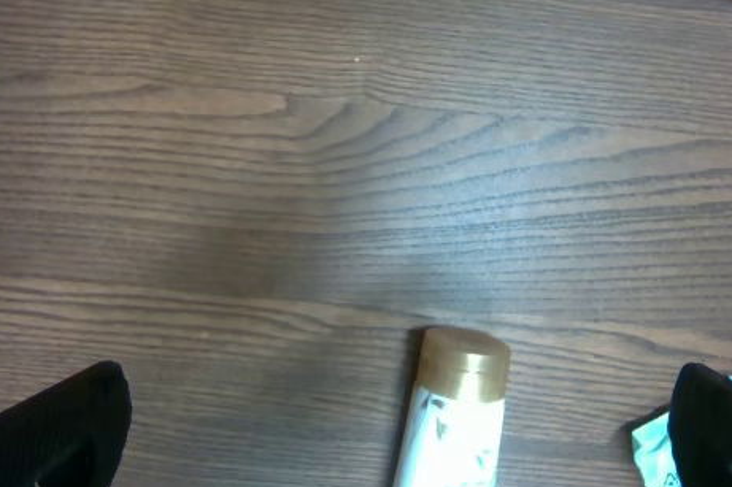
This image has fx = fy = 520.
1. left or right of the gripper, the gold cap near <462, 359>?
right
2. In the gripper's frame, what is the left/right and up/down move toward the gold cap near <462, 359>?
1.4 inches right / 4.3 inches down
